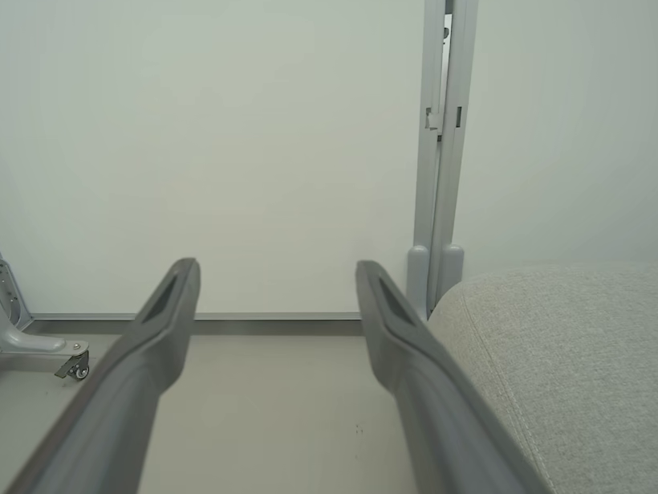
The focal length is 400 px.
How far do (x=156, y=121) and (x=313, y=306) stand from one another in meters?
0.509

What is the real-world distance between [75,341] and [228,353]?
13.73 inches

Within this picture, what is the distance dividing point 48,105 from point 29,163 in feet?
0.461

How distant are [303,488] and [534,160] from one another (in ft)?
2.223

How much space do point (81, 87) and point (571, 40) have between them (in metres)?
0.858

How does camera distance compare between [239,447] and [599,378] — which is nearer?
[599,378]

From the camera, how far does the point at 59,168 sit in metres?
0.742

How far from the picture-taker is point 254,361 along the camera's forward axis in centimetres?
86.5

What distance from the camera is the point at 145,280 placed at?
2.819 ft

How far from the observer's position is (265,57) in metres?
0.673

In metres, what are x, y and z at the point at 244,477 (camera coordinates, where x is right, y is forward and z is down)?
(-0.135, 0.622, 0.371)

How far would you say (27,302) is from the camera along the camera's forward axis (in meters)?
0.885

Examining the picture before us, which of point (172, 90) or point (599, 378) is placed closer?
point (599, 378)

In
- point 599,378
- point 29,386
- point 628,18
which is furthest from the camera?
point 29,386

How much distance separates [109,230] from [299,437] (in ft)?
1.898

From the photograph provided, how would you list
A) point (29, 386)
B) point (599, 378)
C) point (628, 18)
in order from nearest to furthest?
point (599, 378)
point (628, 18)
point (29, 386)

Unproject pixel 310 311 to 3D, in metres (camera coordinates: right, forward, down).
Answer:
(-0.044, 0.896, 0.145)

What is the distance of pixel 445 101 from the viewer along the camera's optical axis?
0.719 metres

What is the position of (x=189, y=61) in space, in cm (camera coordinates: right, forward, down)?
(-24.8, 66.8, -33.4)

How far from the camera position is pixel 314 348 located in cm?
90.3

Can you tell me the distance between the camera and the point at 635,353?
0.354m

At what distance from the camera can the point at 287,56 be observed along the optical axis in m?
0.675
